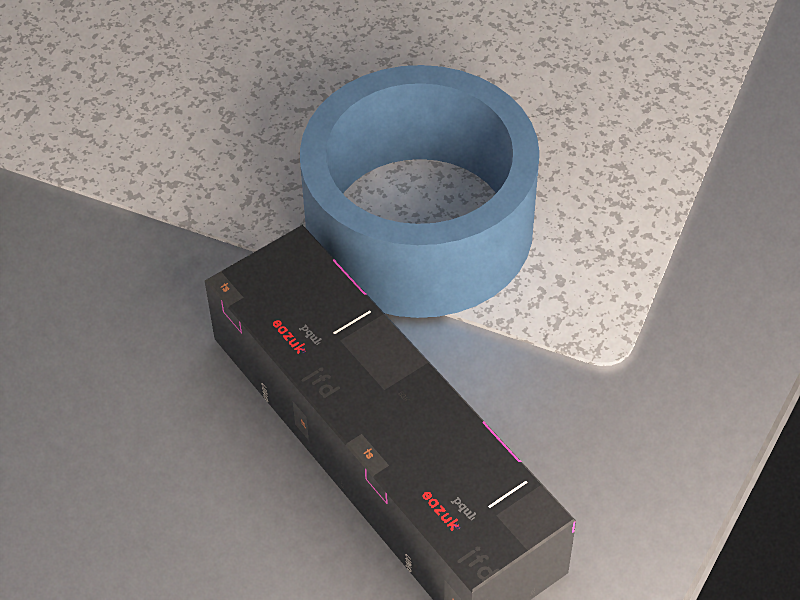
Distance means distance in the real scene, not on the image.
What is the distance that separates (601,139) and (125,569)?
0.286 meters

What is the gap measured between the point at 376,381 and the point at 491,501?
66 mm

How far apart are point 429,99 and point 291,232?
0.091 m

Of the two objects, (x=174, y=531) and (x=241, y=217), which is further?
(x=241, y=217)

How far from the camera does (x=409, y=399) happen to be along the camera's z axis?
0.619 m

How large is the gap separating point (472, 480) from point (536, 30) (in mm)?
273

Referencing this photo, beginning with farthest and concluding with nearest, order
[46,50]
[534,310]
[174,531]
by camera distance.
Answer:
[46,50] → [534,310] → [174,531]

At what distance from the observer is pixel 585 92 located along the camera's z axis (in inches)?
30.09

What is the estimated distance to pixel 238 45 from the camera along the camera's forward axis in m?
0.785

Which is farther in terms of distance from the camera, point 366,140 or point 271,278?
point 366,140

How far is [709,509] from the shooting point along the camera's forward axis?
63.7 cm

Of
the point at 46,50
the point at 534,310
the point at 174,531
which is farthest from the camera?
the point at 46,50

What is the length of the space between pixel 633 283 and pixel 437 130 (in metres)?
0.108

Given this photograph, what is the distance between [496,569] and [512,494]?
0.030 metres

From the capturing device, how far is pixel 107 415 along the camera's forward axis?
2.183 feet

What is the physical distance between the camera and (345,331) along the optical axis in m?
0.638

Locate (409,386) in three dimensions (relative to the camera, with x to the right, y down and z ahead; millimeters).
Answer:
(4, 32, 623)

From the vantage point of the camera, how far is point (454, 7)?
31.43 inches

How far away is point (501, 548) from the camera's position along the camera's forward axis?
1.910ft

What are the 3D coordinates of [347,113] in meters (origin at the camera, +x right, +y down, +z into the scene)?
(-0.022, -0.078, 0.696)

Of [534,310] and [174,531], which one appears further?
[534,310]

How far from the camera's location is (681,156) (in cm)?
74.1

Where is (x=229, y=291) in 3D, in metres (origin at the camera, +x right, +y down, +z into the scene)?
(-0.066, -0.003, 0.650)
